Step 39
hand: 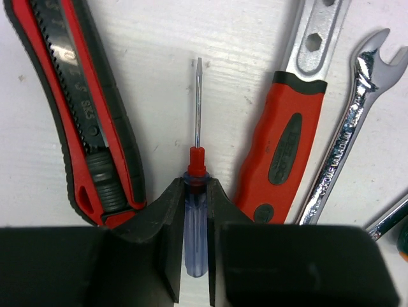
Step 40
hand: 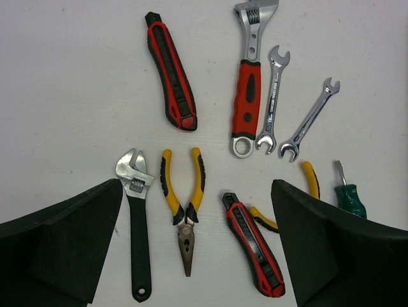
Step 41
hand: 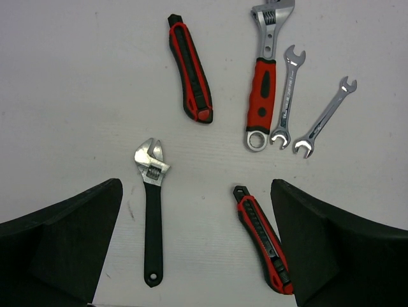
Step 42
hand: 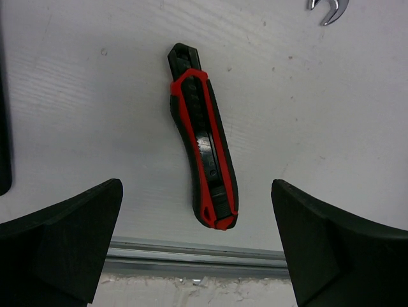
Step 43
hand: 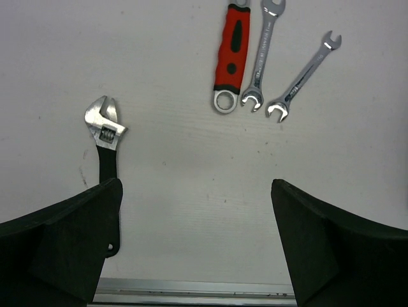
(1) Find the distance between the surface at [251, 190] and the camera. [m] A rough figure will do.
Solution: 0.32 metres
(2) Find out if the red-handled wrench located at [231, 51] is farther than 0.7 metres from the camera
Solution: no
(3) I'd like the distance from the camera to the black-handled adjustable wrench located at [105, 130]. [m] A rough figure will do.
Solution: 0.29 metres
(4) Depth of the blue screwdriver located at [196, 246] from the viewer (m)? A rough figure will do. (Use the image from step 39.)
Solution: 0.15 metres
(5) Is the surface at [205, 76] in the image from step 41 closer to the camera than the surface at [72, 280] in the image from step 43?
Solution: no
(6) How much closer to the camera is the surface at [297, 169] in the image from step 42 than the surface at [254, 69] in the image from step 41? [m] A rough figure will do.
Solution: 0.13 metres
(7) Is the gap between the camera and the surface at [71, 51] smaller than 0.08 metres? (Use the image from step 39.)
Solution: no
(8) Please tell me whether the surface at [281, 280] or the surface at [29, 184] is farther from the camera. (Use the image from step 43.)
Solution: the surface at [281, 280]
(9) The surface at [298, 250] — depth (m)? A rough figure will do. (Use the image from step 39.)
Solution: 0.03 metres
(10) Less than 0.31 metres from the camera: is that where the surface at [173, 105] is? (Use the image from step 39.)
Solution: yes
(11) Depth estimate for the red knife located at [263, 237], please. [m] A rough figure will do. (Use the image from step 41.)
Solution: 0.32 metres
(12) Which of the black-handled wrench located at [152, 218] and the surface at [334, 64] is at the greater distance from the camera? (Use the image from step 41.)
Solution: the surface at [334, 64]
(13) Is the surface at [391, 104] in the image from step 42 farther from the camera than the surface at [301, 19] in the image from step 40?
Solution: no
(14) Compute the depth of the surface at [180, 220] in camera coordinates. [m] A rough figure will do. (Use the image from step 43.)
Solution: 0.31 metres
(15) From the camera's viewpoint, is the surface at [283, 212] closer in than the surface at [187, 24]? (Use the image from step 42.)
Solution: yes
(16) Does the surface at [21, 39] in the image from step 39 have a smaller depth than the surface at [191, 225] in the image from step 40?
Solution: yes
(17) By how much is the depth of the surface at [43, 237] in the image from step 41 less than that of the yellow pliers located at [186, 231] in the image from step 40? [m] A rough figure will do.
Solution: 0.24 metres
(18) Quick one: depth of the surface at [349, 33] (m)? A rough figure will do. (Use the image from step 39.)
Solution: 0.13 metres
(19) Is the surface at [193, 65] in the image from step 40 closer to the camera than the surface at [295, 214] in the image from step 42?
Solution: no
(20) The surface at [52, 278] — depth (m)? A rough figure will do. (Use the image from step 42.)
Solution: 0.08 metres
